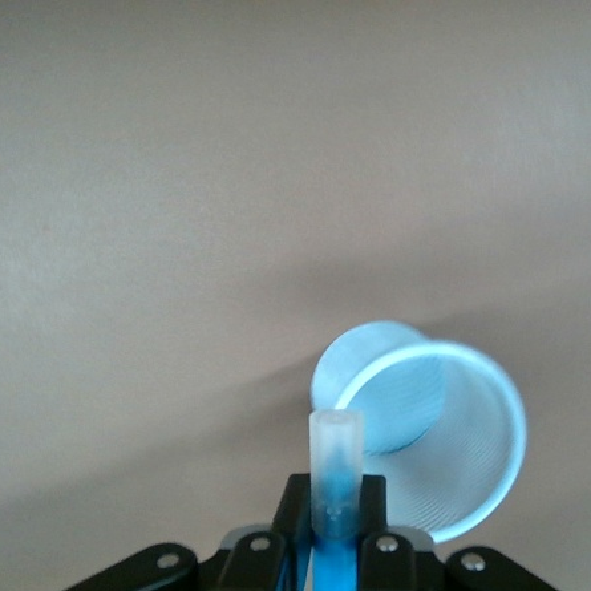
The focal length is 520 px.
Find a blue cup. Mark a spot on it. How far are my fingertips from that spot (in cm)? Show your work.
Where the fingertips would meet: pixel (339, 507), depth ≈ 16.4 cm
Blue cup: pixel (445, 425), depth ≈ 30.4 cm
Forward = object depth - fingertip depth = 30.4 - 16.4 = 14.0 cm
Right of the fingertips ≈ 5.3 cm
Down from the fingertips ≈ 0.2 cm
Total distance = √(forward² + right² + down²) = √(14.0² + 5.3² + 0.2²) = 15.0 cm
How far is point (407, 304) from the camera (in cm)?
30.9
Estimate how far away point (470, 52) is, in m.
0.30
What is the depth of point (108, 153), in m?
0.27
